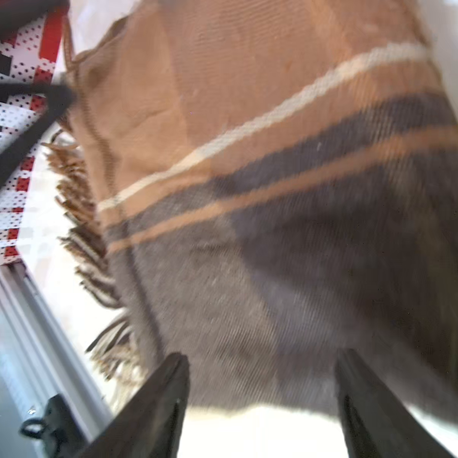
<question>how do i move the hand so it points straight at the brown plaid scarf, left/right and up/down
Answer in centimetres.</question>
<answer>Right: 2.1 cm; up: 3.2 cm.</answer>
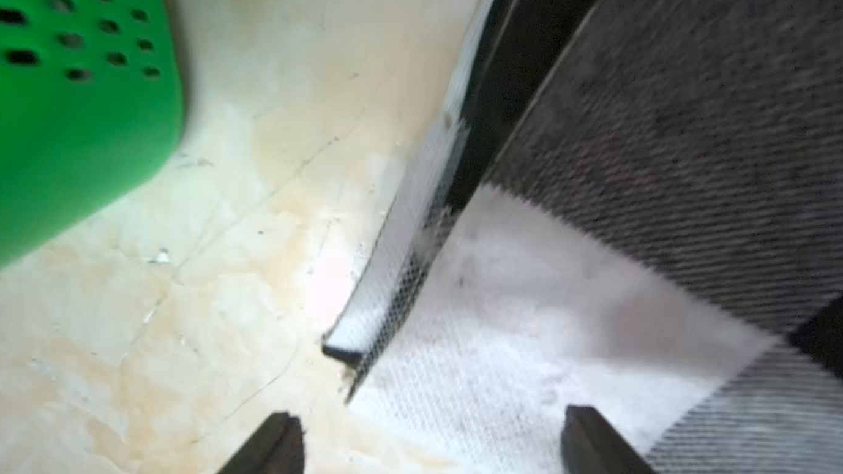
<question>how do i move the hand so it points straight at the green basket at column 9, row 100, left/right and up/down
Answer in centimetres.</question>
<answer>Left: 8.8 cm; up: 6.9 cm.</answer>
